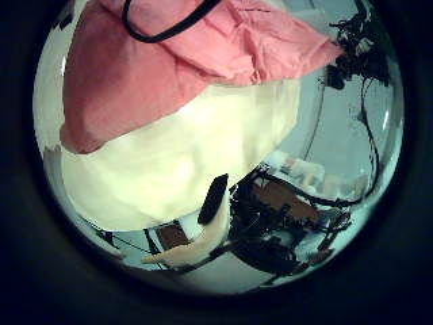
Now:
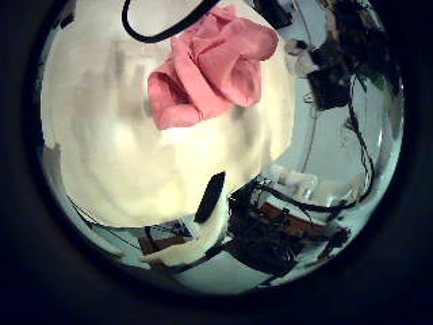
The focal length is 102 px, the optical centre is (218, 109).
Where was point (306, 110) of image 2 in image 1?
[313, 86]
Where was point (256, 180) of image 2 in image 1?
[257, 168]
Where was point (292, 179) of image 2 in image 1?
[296, 168]
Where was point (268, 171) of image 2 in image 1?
[270, 157]
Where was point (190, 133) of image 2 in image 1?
[145, 145]
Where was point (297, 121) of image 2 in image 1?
[302, 97]
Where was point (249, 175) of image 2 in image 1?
[246, 170]
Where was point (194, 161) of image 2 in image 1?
[164, 174]
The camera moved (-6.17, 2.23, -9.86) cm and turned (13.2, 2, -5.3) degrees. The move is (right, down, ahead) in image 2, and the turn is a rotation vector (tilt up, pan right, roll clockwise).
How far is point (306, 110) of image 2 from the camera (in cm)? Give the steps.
In image 1: (313, 86)
Lens distortion: too large to triangulate
Estimated depth ≈ 90.2 cm
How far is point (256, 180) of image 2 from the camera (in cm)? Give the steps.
In image 1: (257, 168)
Lens distortion: too large to triangulate
Estimated depth ≈ 49.6 cm
